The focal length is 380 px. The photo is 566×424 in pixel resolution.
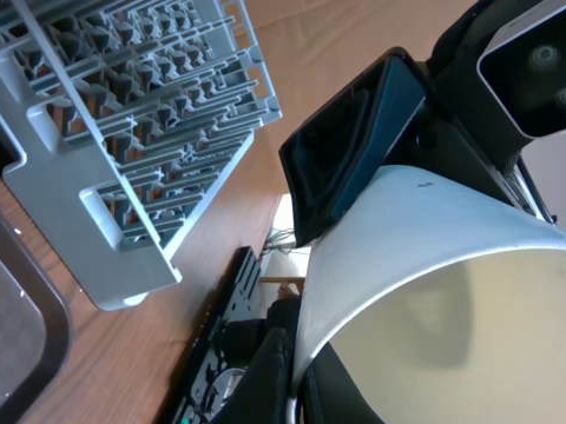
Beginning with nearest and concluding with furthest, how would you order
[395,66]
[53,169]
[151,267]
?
[395,66]
[53,169]
[151,267]

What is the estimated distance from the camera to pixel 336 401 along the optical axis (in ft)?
0.20

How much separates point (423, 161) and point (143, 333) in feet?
1.24

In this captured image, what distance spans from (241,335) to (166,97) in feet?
1.10

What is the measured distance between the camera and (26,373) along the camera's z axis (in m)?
0.30

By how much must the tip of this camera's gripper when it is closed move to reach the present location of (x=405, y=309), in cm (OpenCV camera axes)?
(4.3, 0.1, 4.1)

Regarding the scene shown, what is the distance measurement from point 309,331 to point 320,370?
0.034 ft

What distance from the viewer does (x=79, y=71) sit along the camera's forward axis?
319 mm

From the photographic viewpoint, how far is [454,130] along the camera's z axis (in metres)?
0.15

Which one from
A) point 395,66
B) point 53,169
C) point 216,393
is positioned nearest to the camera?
point 395,66

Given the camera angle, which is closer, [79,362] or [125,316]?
[79,362]

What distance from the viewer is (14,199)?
320 mm

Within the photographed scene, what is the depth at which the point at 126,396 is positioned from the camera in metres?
0.39

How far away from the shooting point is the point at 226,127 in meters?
0.64

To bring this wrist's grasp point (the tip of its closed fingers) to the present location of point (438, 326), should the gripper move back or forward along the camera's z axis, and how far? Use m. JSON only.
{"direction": "forward", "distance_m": 0.035}

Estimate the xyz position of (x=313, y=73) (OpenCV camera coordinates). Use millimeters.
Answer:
(67, -308, 852)

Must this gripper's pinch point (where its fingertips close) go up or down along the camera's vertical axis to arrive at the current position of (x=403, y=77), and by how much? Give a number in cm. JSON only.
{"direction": "up", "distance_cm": 8.4}

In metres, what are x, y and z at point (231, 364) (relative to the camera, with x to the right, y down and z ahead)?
(-0.070, 0.210, 0.526)

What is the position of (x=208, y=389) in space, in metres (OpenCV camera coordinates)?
(-0.095, 0.226, 0.487)

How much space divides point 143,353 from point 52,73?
0.974 ft

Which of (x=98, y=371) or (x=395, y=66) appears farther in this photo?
(x=98, y=371)

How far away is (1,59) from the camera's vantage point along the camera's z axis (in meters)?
0.27

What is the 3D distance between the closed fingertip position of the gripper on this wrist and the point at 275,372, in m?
0.03

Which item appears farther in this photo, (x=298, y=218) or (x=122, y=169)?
(x=122, y=169)

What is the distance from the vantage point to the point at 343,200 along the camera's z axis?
124mm

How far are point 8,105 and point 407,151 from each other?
0.28m

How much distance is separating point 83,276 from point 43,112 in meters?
0.15
